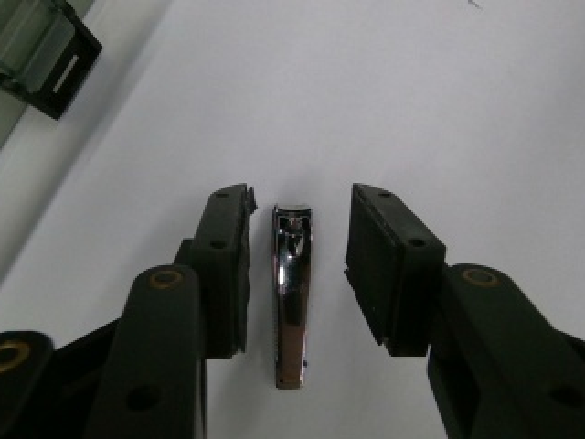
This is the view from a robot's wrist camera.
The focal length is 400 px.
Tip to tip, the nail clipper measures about 5.6cm.
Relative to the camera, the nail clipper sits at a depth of 11.9cm.
